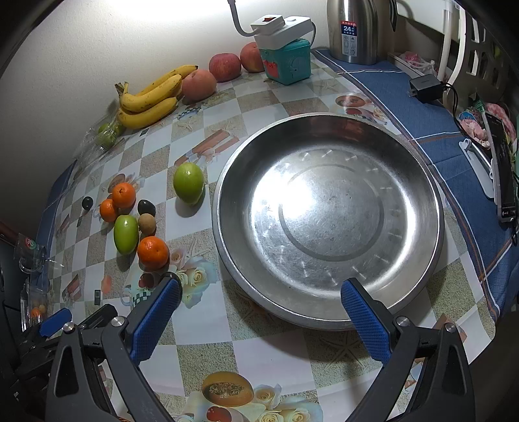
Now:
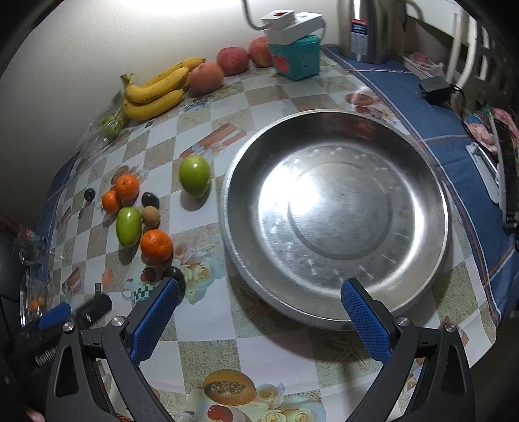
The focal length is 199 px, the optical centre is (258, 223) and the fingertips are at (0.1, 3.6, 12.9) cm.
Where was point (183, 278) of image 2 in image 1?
[180, 282]
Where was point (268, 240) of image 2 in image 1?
[261, 244]
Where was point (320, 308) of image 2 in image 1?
[314, 309]
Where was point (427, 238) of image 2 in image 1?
[419, 236]
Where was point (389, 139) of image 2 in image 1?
[380, 140]
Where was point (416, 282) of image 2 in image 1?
[409, 281]
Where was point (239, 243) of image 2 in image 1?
[232, 248]
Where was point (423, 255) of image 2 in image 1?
[415, 254]
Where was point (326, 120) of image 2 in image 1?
[315, 124]
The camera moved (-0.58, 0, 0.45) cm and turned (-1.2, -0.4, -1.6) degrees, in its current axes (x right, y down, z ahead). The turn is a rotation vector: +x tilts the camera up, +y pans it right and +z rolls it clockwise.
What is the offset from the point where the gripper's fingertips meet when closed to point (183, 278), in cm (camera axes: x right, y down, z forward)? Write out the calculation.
Same point in image 1: (180, 282)
Lens distortion: small
Corrected for the turn = (180, 282) rotated by (1.2, 0.4, 1.6) degrees = (181, 275)
Disparity in y = 275 − 278 = -3 px, too small to triangulate
Depth ≈ 18.7 cm
Right of the camera ≈ -7.7 cm
Down from the camera ≈ 5.6 cm
From the fingertips = (right, down, depth) − fingertips = (-7.7, 5.6, 18.7) − (0.1, 3.6, 12.9) = (-7.8, 2.0, 5.8) cm
Between the fingers? no
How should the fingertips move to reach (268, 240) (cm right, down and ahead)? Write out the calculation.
Same point in image 1: (261, 244)
Lens distortion: small
Corrected for the turn = (261, 244) rotated by (1.2, 0.4, 1.6) degrees = (262, 240)
Disparity in x = 262 − 268 = -6 px, too small to triangulate
Depth ≈ 19.1 cm
Right of the camera = (x − centre x) × depth ÷ focal length = (268 − 258) × 19.1 ÷ 199 = 1.0 cm
Down from the camera = (y − centre y) × depth ÷ focal length = (240 − 223) × 19.1 ÷ 199 = 1.6 cm
From the fingertips = (right, down, depth) − fingertips = (1.0, 1.6, 19.1) − (0.1, 3.6, 12.9) = (0.9, -2.0, 6.2) cm
Between the fingers? no
